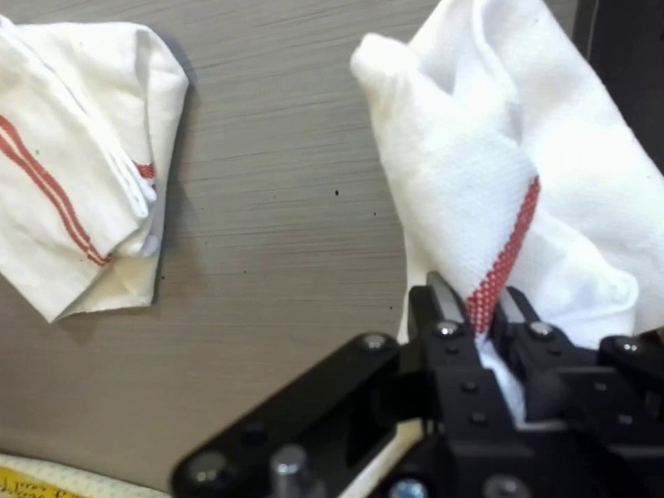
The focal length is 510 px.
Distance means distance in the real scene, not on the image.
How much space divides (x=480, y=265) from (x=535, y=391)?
0.133ft

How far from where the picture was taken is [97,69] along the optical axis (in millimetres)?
284

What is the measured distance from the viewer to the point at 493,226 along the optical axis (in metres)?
0.140

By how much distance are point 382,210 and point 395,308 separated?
7.3 centimetres

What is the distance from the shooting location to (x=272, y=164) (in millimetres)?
298

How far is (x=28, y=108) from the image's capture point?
320 millimetres

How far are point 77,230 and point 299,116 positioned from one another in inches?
7.04

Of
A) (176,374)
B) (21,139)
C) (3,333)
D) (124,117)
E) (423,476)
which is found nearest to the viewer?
(423,476)

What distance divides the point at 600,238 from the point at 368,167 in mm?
143

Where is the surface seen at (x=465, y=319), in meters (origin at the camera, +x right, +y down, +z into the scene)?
(0.037, 0.019, 0.136)

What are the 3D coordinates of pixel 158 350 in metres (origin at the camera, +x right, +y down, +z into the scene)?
(-0.148, 0.087, 0.448)

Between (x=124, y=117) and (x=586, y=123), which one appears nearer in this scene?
(x=586, y=123)

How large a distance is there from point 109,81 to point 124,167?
48mm

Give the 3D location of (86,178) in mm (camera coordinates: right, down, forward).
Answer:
(-150, -43, 323)

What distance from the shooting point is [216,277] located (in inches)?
14.55

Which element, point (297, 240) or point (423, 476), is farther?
point (297, 240)

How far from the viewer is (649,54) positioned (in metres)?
0.199

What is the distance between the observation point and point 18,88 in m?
0.314

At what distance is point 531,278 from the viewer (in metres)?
0.153

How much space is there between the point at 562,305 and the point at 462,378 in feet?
0.228

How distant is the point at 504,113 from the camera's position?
0.483 feet

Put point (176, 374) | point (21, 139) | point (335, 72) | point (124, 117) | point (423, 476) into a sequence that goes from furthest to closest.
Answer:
point (176, 374) > point (21, 139) > point (124, 117) > point (335, 72) > point (423, 476)

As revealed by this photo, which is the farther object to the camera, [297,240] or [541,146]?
[297,240]
